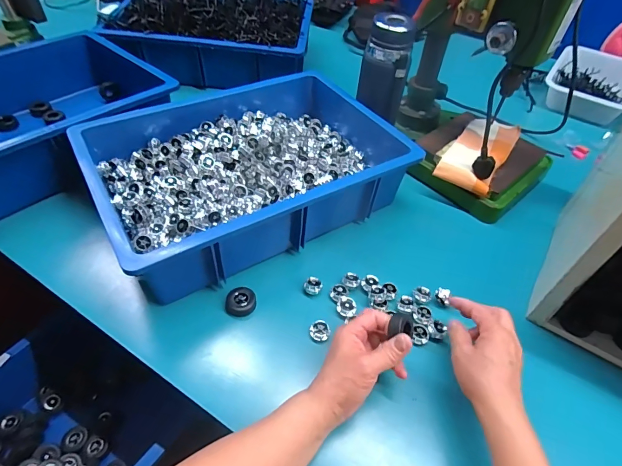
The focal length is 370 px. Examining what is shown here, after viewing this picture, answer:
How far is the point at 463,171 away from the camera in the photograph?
24.90 inches

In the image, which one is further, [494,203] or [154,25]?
[154,25]

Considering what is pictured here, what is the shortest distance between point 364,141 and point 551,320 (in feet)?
1.397

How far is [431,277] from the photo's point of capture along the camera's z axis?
0.589 metres

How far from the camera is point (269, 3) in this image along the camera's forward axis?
93.3 cm

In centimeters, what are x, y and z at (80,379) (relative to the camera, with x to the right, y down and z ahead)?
(-39.3, 25.1, 63.2)

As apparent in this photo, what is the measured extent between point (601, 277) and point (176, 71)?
91.7 cm

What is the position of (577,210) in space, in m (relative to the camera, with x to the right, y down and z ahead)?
(0.456, -0.038, 0.635)

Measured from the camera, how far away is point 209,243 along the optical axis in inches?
16.83

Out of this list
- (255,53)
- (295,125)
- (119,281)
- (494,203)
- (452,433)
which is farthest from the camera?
(255,53)

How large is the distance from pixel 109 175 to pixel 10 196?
0.142 m

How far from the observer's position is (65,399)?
62.7 centimetres

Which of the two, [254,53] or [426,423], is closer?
[426,423]

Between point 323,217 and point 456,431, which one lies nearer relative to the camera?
point 456,431

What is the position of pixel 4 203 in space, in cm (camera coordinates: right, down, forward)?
(-46.0, -4.4, 55.7)

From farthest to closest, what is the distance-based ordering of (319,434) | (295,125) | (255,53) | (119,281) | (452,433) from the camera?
(255,53)
(295,125)
(119,281)
(452,433)
(319,434)

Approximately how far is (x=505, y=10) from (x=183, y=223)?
574mm

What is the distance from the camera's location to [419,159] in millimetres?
578

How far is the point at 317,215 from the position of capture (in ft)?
1.695

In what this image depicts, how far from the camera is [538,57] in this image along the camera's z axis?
56.3cm

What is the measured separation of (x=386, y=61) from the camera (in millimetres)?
627

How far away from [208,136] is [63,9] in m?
1.057

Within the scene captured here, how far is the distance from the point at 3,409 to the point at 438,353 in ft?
2.264
